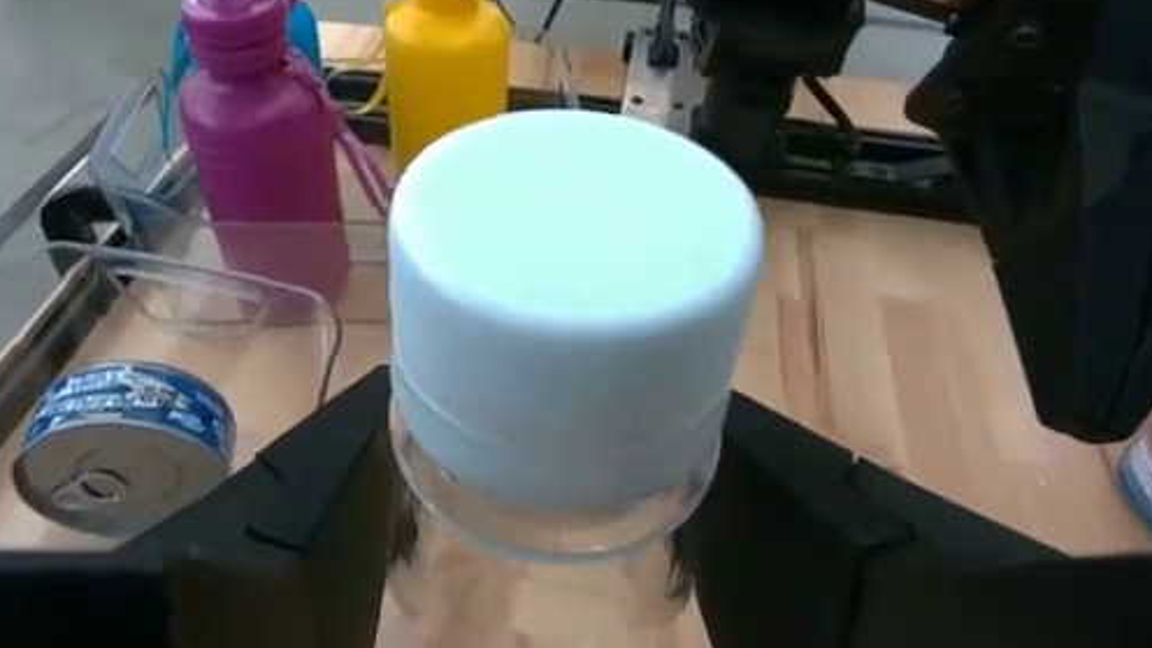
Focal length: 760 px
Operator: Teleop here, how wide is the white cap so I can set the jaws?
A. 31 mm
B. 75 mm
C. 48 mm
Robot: A. 31 mm
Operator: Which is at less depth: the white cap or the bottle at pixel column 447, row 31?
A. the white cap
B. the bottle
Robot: A. the white cap
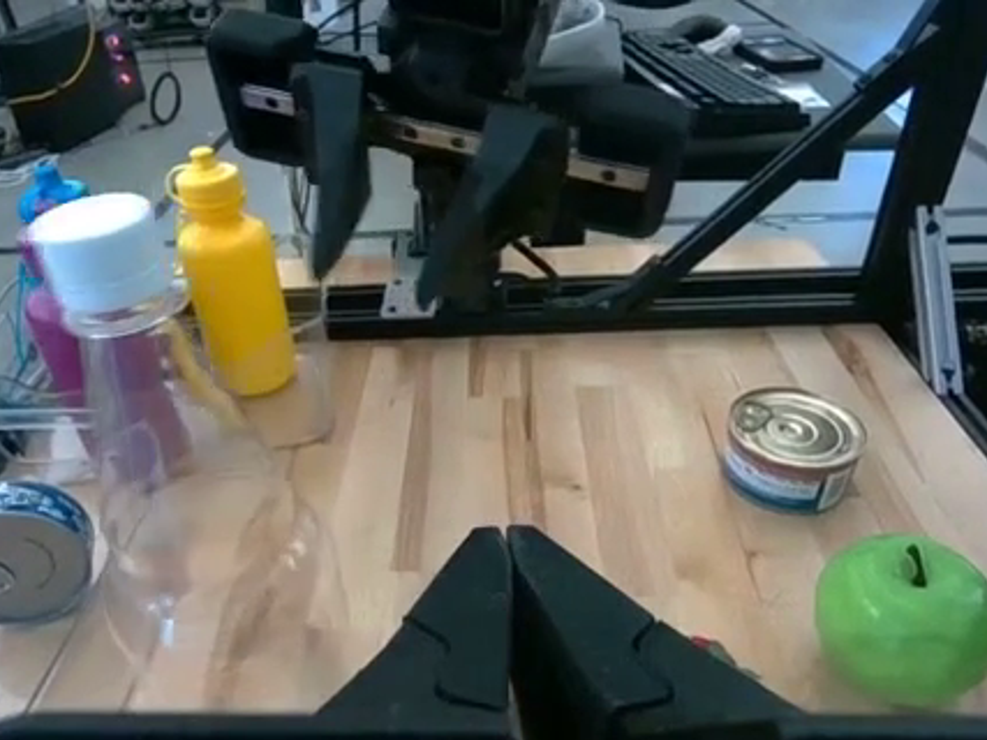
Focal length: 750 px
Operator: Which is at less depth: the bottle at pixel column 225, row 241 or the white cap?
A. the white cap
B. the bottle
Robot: A. the white cap
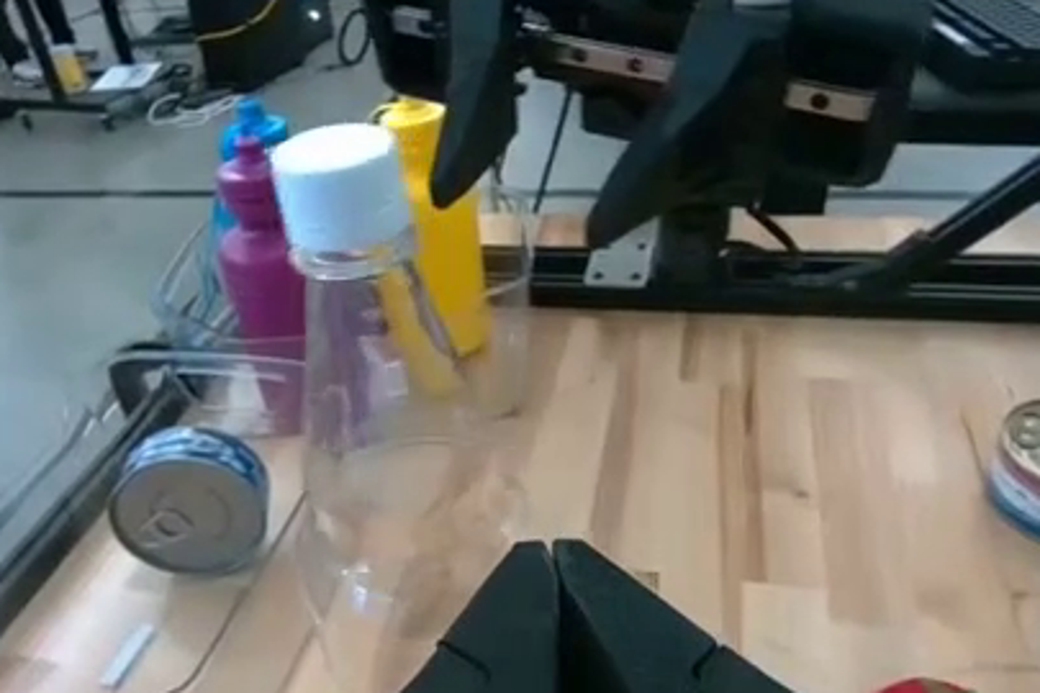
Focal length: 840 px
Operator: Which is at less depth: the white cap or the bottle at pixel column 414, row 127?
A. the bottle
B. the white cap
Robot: B. the white cap
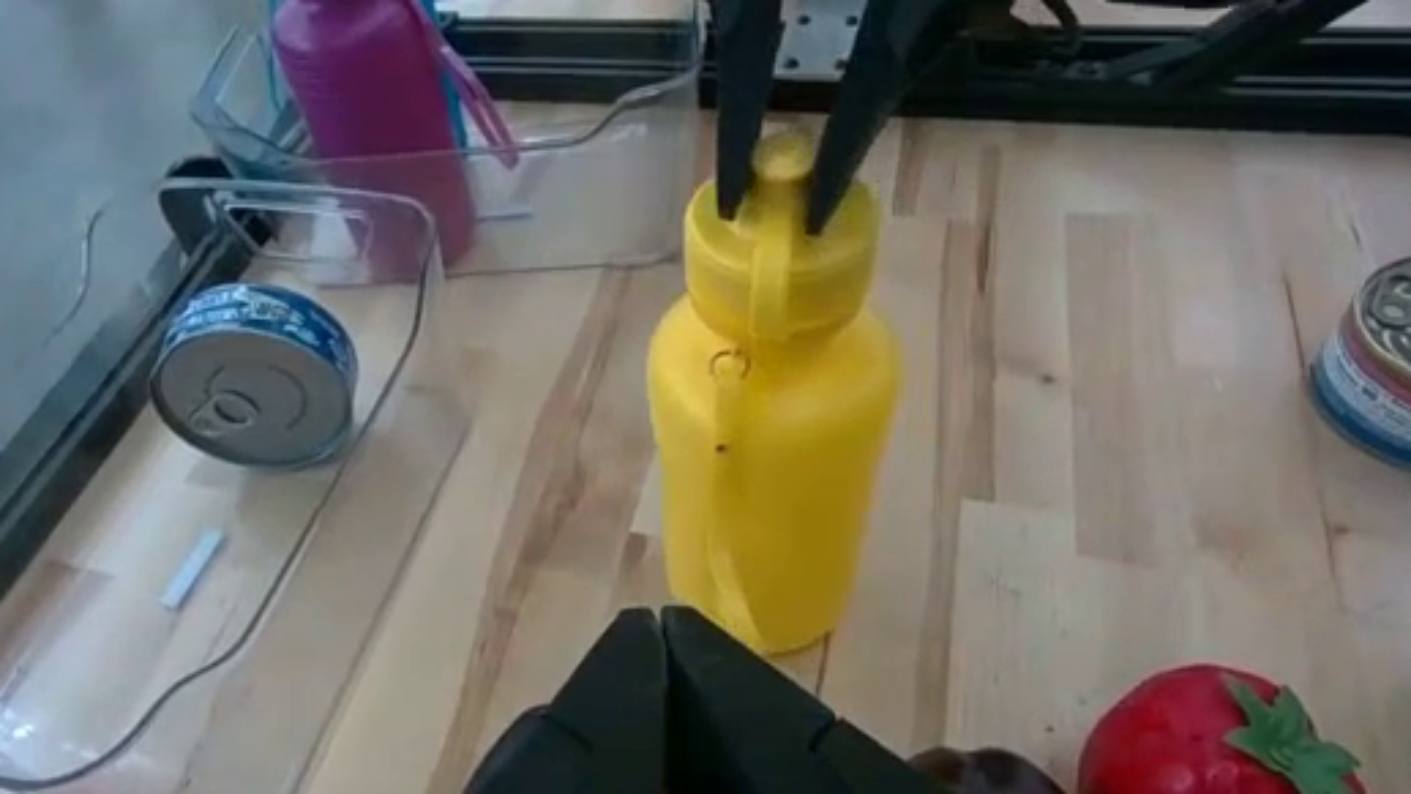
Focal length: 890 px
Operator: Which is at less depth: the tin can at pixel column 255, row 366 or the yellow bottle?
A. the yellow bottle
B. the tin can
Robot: A. the yellow bottle
